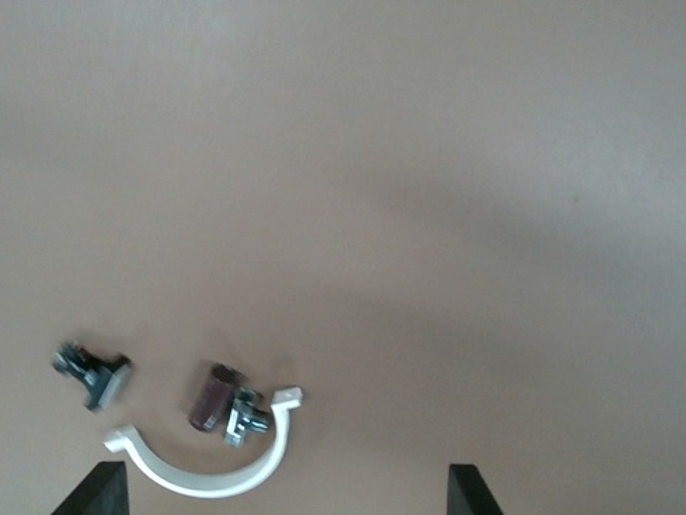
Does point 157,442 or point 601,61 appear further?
point 157,442

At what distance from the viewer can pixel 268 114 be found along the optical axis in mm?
451

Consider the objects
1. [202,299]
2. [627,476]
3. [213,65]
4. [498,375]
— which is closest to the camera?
[213,65]

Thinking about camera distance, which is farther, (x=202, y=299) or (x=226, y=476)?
(x=226, y=476)

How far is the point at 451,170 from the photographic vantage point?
1.544 feet

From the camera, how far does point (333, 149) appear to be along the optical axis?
46.2 cm

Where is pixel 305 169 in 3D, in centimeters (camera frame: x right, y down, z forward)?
(-3.3, -7.5, 46.6)

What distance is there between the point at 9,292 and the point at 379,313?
0.344m

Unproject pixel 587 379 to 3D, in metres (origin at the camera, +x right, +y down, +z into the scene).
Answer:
(0.239, 0.120, 0.535)

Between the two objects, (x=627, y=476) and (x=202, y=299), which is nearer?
(x=202, y=299)

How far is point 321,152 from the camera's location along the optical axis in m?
0.462

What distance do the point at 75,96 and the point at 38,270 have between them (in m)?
0.160

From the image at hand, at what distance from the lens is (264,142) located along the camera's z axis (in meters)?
0.457

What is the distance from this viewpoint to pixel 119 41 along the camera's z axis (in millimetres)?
430

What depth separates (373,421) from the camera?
54.0cm

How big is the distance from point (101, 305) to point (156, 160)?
0.482ft

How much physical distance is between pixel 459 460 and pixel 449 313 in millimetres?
168

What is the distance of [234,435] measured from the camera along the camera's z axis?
52.1 cm

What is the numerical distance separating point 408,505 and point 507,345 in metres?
0.209

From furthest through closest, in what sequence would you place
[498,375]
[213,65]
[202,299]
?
[498,375] → [202,299] → [213,65]

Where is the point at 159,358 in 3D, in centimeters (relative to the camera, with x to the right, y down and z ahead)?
(-17.7, 9.7, 51.2)

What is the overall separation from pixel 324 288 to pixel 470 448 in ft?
0.758

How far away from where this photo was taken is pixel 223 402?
50.6cm
